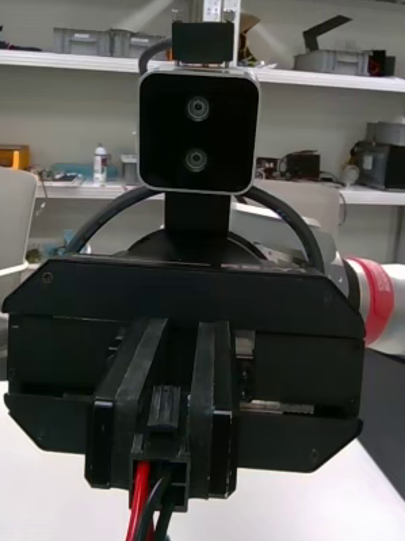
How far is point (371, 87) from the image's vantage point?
2749mm

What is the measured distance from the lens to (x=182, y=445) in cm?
10.7

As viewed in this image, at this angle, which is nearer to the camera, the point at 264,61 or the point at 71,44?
the point at 71,44

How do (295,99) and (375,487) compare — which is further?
(295,99)

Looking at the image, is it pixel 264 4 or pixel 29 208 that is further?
pixel 264 4

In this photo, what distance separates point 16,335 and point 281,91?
2.975 metres

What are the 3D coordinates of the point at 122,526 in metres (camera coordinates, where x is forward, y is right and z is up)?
(0.621, -0.092, -0.295)

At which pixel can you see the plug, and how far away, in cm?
(165, 419), 10.9 cm

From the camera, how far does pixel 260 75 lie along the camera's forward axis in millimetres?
2578

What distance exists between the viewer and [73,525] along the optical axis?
61.8 cm

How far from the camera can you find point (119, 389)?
0.378 feet

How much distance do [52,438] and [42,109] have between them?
109.82 inches

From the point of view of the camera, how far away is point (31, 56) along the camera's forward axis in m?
2.305

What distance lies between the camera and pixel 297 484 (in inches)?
28.16

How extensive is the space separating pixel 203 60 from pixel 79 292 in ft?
0.315

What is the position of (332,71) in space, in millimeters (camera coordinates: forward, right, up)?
(2746, 682, 1047)

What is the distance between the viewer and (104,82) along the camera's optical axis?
8.940 feet

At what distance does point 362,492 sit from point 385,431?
58.09 inches
